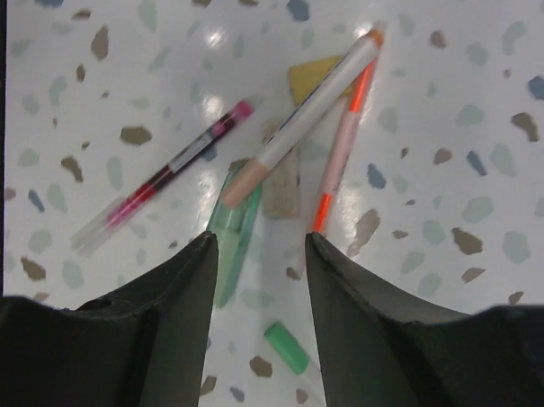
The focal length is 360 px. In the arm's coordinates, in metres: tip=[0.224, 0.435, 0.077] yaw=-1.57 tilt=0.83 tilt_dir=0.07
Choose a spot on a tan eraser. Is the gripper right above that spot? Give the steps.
Tan eraser: pixel (280, 186)
Going straight down, the gripper lands at: (269, 221)
Error right in the image ≈ 0.008 m
Error up in the image ≈ 0.021 m
Image right, in the arm's axes = (cos(yaw), sin(yaw)) = (cos(-1.57), sin(-1.57)) = (0.001, -1.000)
Image up, in the arm's axes = (-sin(yaw), cos(yaw)) = (1.000, 0.001)
Move = error right × image right + error up × image up = 0.008 × (0.001, -1.000) + 0.021 × (1.000, 0.001) = (0.021, -0.008) m
New position = tip + move = (0.224, 0.435) + (0.021, -0.008) = (0.245, 0.427) m
Length of the move = √(0.021² + (-0.008)²) = 0.022 m
Lined up (within 0.02 m)? 0.022 ≥ 0.02, so no
